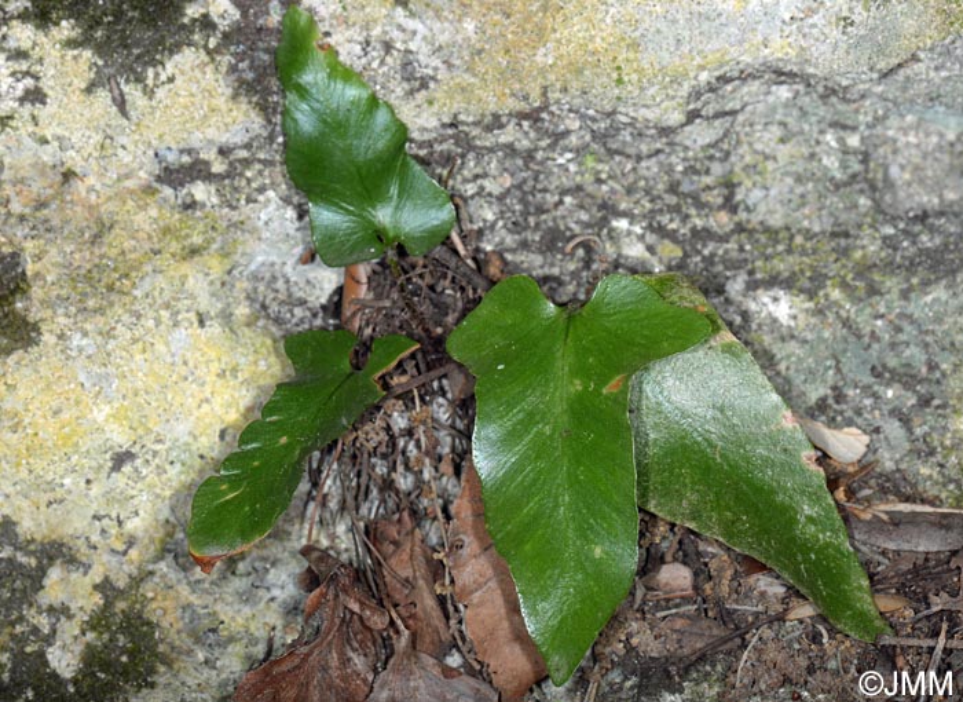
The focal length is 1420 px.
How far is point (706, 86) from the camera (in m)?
0.395
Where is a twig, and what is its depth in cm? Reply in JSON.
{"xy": [731, 637], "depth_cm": 37.5}
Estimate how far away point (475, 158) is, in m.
0.403
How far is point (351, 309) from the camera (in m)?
0.403
